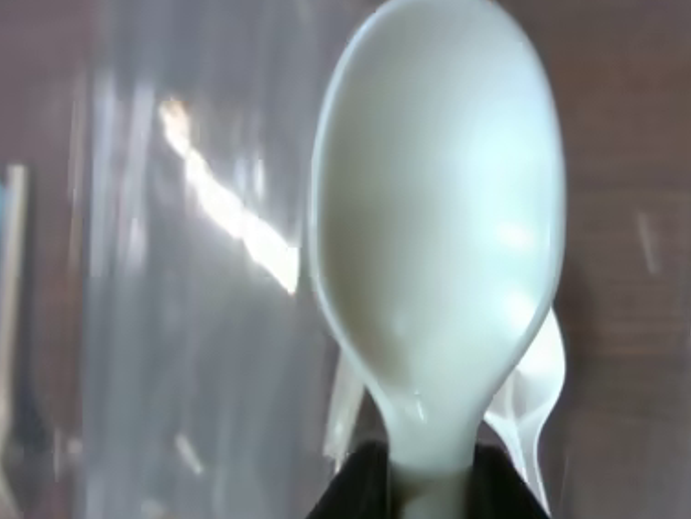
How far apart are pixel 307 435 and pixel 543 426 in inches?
3.49

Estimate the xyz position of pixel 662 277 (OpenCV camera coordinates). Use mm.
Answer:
(98, 6, 172)

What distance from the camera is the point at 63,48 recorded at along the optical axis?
0.28m

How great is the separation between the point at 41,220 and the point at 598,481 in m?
0.26

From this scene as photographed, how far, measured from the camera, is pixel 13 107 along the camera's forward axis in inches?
11.57

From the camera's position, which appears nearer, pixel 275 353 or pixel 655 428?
pixel 655 428

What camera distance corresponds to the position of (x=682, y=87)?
0.551 feet

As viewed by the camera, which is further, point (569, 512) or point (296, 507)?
point (296, 507)

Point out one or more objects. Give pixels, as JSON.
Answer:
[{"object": "white spoon", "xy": [438, 274]}]

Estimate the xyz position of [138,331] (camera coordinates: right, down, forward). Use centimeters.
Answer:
(-8.5, 3.0, 26.3)

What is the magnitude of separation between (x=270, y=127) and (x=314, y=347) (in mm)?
85

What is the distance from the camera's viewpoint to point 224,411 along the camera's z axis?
9.61 inches

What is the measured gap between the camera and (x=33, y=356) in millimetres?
290

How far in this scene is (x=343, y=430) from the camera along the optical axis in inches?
8.69

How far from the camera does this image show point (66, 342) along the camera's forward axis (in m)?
0.28

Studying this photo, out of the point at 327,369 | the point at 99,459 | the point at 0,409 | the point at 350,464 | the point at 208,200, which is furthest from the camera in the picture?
the point at 0,409

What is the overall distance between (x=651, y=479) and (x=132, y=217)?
22.1cm

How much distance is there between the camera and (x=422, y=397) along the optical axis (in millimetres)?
87
